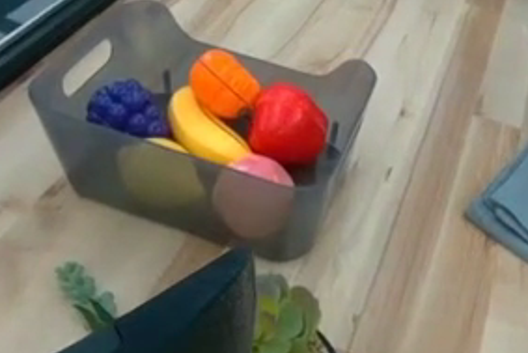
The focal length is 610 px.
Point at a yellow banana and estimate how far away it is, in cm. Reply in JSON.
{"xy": [200, 131], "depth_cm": 42.4}
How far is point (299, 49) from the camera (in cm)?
57.2
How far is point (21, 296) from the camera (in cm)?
35.6
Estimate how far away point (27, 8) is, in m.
2.094
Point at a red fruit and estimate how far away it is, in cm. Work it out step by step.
Position in the image: (288, 122)
Edges: (251, 107), (326, 144)
Apparent size = sqrt((326 - 251)**2 + (144 - 107)**2) = 84 px
True size ~ 6.0 cm
Distance from the camera = focal length * true size / apparent size = 610 * 6.0 / 84 = 43.6 cm
